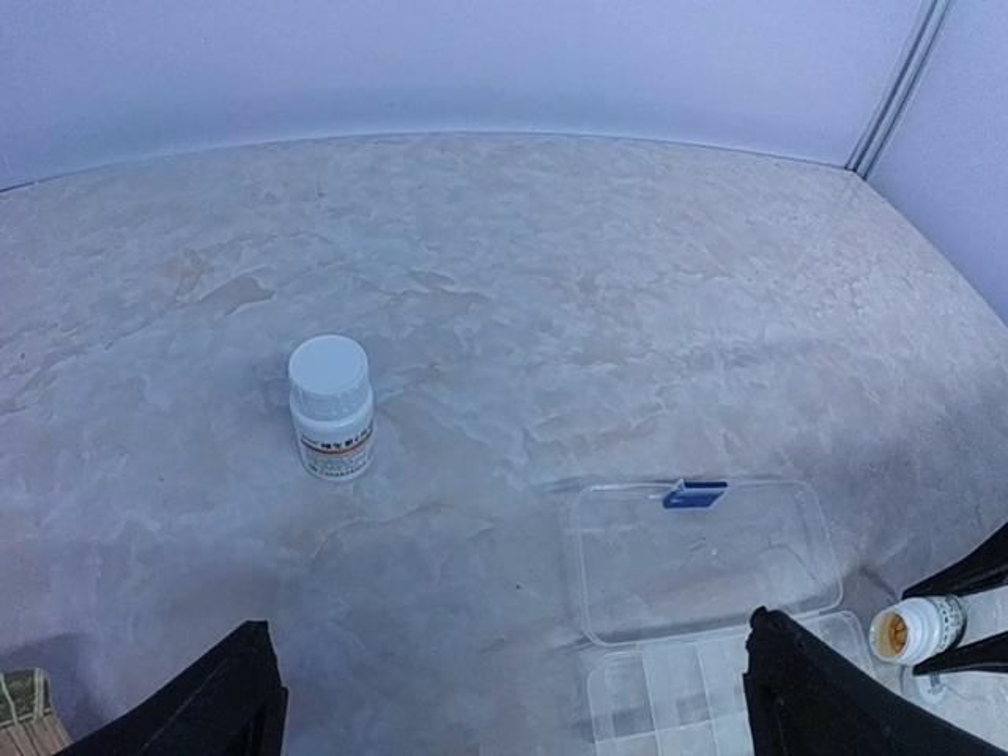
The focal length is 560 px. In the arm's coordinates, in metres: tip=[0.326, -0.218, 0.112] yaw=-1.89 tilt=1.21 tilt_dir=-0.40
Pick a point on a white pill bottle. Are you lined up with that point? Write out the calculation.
White pill bottle: pixel (326, 369)
Going straight down, the gripper lands at: (456, 722)
Gap right in the image ~ -0.056 m
Gap up in the image ~ 0.105 m
Image right, in the arm's axes = (cos(yaw), sin(yaw)) = (cos(-1.89), sin(-1.89)) = (-0.314, -0.949)
Image up, in the arm's axes = (-sin(yaw), cos(yaw)) = (0.949, -0.314)
Move = gap right * image right + gap up * image up = -0.056 * (-0.314, -0.949) + 0.105 * (0.949, -0.314) = (0.117, 0.020) m
Goal = tip + move = (0.326, -0.218) + (0.117, 0.020) = (0.443, -0.198) m
Distance to move = sqrt(0.117**2 + 0.020**2) = 0.119 m
Lined up (within 0.02 m)? 0.119 >= 0.02, so no
